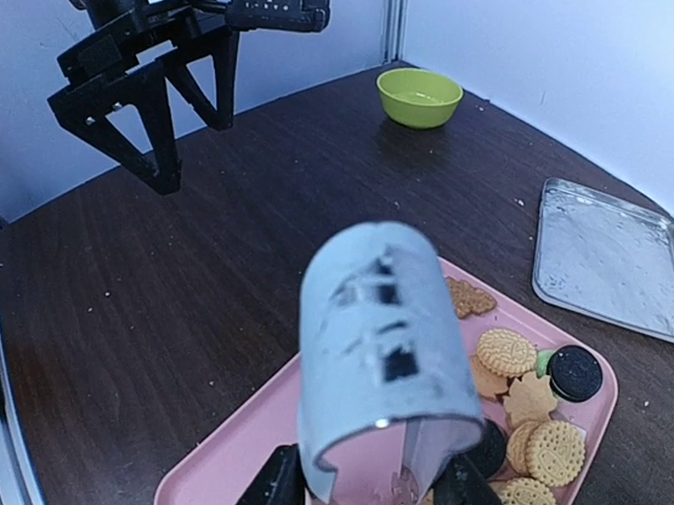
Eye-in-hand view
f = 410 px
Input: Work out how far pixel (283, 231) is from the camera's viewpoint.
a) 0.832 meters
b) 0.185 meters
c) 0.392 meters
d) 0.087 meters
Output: c) 0.392 meters
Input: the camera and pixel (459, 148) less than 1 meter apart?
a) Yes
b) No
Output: a) Yes
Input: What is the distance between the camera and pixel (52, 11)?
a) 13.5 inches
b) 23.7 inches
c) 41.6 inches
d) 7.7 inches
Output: a) 13.5 inches
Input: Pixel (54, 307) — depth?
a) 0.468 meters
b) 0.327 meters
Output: b) 0.327 meters
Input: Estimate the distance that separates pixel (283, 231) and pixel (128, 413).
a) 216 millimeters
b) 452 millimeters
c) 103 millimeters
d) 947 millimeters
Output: a) 216 millimeters
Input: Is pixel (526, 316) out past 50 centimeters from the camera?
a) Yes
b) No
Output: b) No
